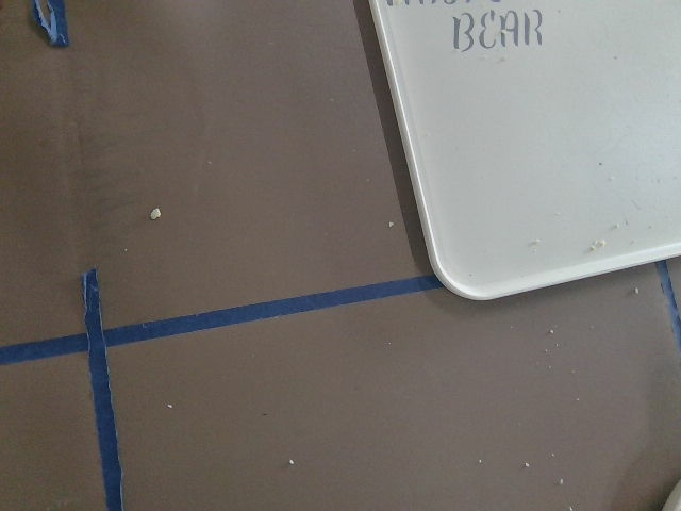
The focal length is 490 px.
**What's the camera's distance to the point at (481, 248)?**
Its depth is about 33.6 cm.

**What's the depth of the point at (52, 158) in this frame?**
I'd say 27.8 cm.

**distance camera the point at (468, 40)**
Its depth is about 36.1 cm.

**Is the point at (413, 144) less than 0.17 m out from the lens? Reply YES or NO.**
NO

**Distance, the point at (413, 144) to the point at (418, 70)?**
That's roughly 5.5 cm.

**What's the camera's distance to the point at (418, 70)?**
About 34.6 cm.

